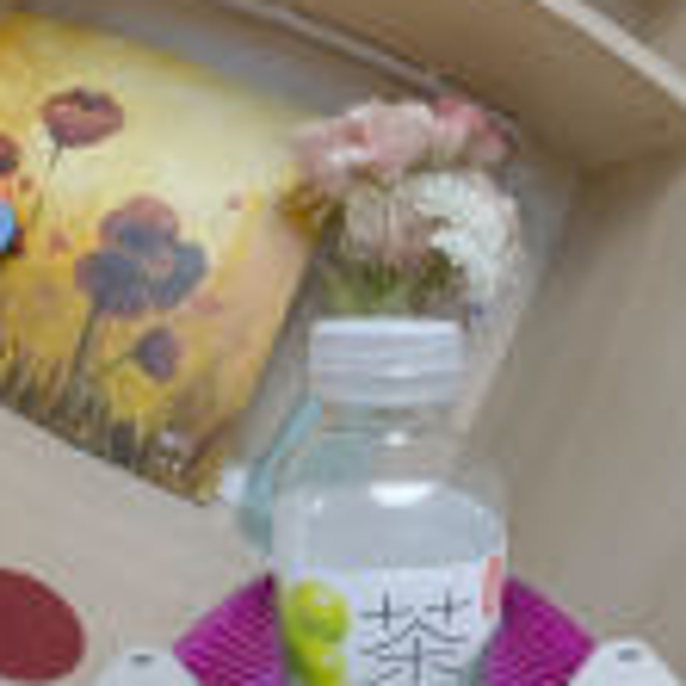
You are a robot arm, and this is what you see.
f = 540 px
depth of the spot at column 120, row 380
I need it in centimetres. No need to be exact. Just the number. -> 47
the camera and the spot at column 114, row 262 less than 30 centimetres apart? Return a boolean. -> false
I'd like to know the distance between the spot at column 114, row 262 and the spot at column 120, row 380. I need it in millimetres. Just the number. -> 111
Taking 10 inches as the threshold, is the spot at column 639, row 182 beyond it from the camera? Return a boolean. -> true
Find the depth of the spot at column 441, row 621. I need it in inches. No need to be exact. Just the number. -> 4
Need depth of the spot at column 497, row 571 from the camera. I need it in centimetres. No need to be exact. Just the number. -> 11
